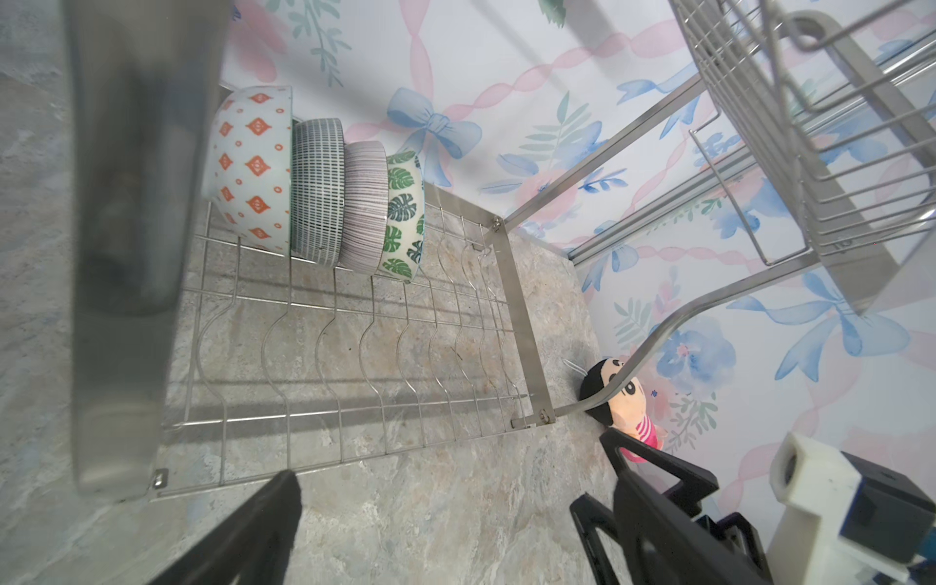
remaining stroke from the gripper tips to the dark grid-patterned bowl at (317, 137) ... 8 in
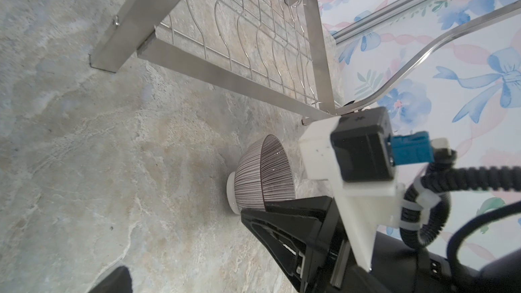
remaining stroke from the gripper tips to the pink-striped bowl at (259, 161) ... 5 in
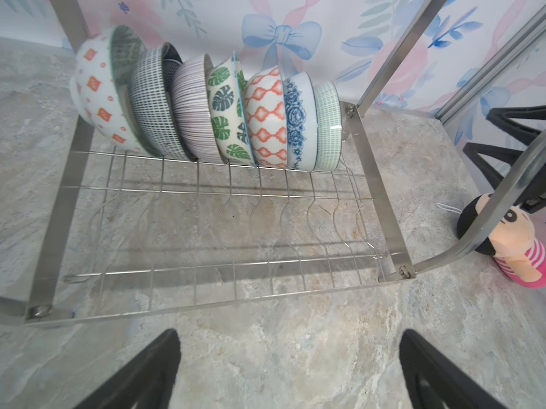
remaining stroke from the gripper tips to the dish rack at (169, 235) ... 7 in
